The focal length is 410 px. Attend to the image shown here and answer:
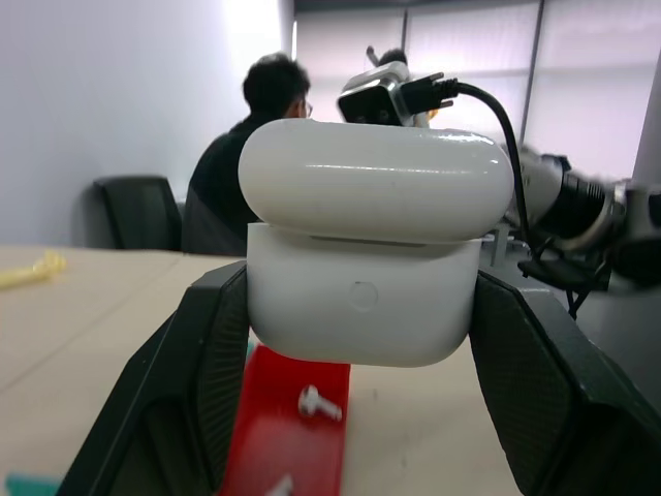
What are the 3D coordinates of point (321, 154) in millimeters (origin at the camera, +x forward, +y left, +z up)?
(78, 1, 19)

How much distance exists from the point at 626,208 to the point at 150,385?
1.231 feet

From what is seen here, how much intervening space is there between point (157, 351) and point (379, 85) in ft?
0.748

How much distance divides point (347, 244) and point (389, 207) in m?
0.014

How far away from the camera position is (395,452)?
0.314 metres

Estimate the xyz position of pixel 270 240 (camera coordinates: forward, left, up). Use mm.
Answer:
(89, 13, 2)

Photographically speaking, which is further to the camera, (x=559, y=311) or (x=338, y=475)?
(x=338, y=475)

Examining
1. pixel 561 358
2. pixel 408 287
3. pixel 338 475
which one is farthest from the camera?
pixel 338 475

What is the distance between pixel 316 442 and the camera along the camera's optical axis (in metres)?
0.302

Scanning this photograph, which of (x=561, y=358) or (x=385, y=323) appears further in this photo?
(x=385, y=323)

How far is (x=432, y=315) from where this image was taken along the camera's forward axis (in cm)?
8.6

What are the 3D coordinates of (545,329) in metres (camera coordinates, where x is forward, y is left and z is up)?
(0.065, -0.035, -0.013)

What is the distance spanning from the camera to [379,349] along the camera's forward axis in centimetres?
8.8

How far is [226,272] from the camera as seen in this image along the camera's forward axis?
0.293 ft

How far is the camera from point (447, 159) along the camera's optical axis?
0.255 ft

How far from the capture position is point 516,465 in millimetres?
70

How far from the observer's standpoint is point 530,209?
12.73 inches

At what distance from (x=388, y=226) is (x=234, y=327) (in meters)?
0.037

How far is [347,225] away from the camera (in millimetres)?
80

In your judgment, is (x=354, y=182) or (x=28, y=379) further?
(x=28, y=379)

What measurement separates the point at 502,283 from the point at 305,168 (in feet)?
0.149

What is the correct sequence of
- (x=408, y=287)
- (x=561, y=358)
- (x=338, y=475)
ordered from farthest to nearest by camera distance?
1. (x=338, y=475)
2. (x=408, y=287)
3. (x=561, y=358)

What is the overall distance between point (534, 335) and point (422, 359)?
27 mm
